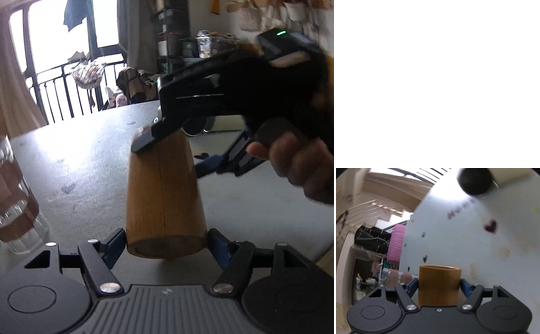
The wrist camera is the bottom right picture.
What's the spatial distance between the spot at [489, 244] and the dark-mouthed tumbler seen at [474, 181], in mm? 128 millimeters
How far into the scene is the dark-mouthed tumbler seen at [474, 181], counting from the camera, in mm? 132 millimeters
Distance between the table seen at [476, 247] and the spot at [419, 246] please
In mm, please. 254 millimeters
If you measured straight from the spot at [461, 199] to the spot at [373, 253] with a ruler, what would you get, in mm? 1534 millimeters
